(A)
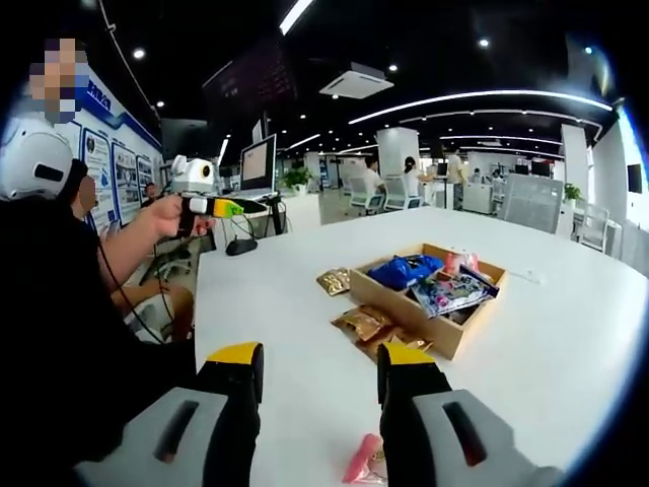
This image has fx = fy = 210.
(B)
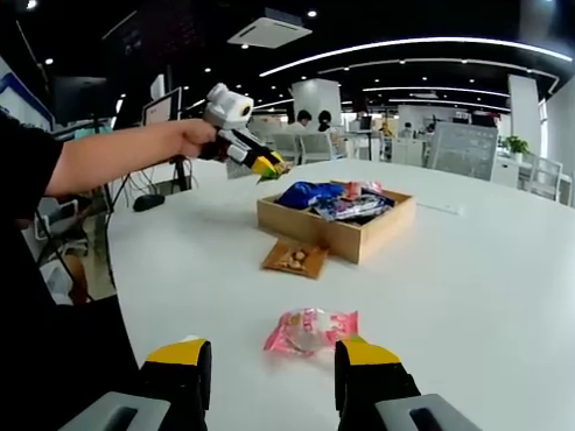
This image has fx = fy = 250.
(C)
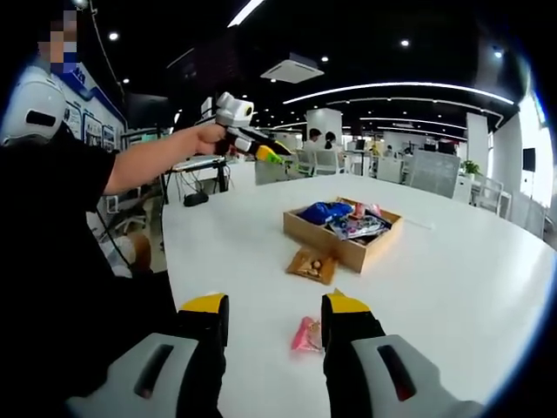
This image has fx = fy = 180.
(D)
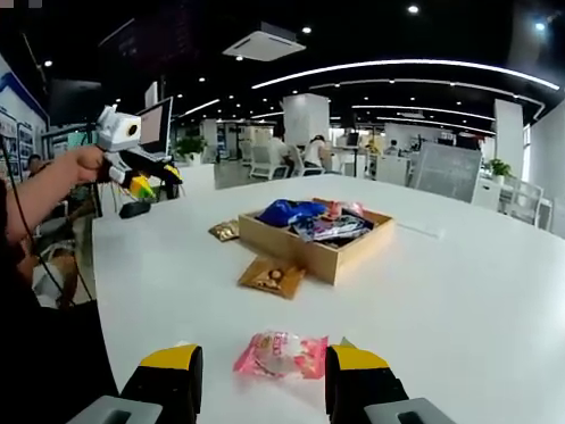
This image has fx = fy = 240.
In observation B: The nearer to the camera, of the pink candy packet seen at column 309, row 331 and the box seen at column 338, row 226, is the pink candy packet.
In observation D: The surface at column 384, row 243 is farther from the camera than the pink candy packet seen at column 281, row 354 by twenty-three centimetres.
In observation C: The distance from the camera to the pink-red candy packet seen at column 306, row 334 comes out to fifteen centimetres.
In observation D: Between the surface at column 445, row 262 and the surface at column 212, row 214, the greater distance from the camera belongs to the surface at column 212, row 214.
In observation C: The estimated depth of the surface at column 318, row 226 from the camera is thirty-two centimetres.
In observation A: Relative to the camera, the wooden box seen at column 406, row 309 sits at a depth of twenty-four centimetres.
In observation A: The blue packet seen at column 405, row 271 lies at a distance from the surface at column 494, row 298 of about twelve centimetres.
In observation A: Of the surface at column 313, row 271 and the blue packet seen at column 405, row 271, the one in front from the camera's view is the blue packet seen at column 405, row 271.
